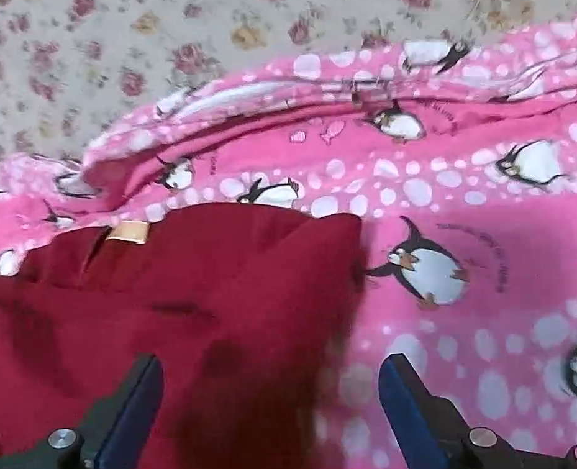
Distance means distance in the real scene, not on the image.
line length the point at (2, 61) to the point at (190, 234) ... 37.4 cm.
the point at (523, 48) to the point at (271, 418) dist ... 28.4 cm.
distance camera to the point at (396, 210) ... 22.2 cm.
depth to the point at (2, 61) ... 34.7 cm.
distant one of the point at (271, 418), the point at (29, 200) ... The point at (29, 200).
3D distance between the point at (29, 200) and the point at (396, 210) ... 40.8 cm.
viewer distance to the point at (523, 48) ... 21.4 cm.
